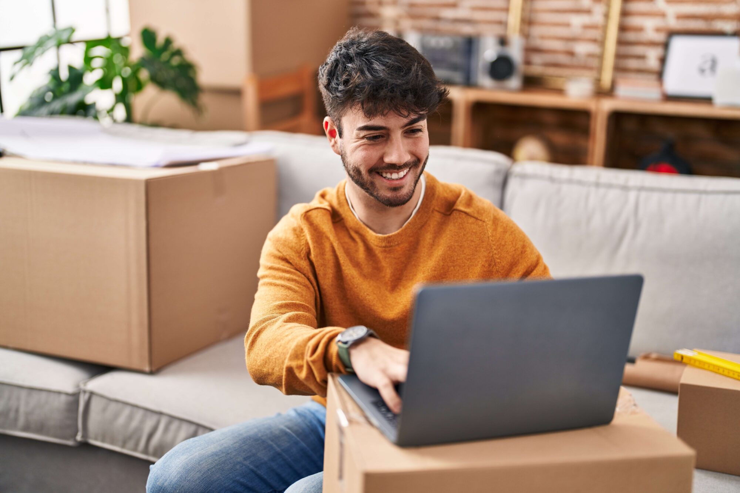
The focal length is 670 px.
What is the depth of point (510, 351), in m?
0.667
